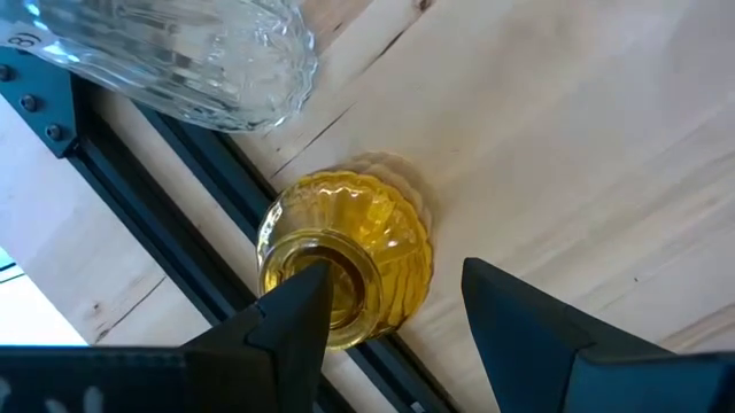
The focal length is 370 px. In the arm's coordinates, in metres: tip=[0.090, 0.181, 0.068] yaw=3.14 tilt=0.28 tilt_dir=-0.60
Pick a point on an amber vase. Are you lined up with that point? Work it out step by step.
Amber vase: at (343, 258)
Spot straight below the gripper: (429, 217)
Error right in the image ≈ -0.018 m
Error up in the image ≈ 0.005 m, after correcting for the viewing angle (in raw pixels, the point is below the landing spot)
Image right, in the arm's axes = (cos(yaw), sin(yaw)) = (cos(3.14), sin(3.14)) = (-1.000, 0.002)
Image up, in the arm's axes = (-sin(yaw), cos(yaw)) = (-0.002, -1.000)
Move = error right * image right + error up * image up = -0.018 * (-1.000, 0.002) + 0.005 * (-0.002, -1.000) = (0.018, -0.005) m
Goal = tip + move = (0.090, 0.181) + (0.018, -0.005) = (0.108, 0.176) m
Distance to move = sqrt(0.018^2 + (-0.005)^2) = 0.019 m
Lined up (within 0.02 m)? 0.019 < 0.02, so yes
